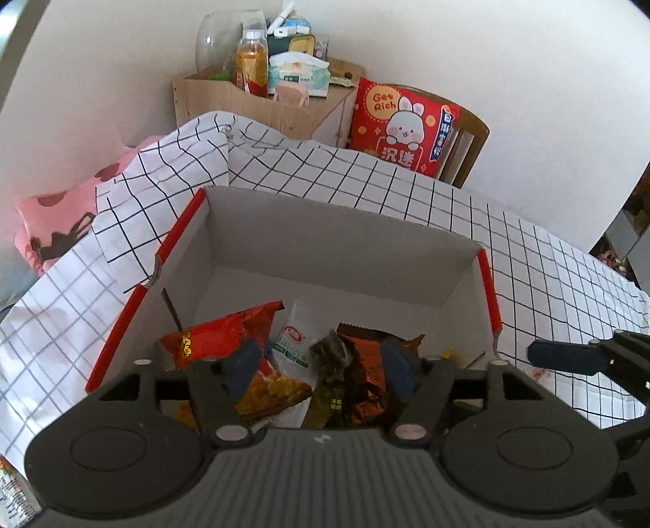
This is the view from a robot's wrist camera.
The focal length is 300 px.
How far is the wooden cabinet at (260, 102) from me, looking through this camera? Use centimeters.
52.0

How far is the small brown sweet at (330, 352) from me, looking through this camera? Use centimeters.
22.9

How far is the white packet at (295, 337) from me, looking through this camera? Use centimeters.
24.5

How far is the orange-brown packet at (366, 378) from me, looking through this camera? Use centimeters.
23.2

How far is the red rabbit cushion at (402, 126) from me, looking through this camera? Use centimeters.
88.0

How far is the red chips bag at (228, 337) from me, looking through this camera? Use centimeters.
18.1

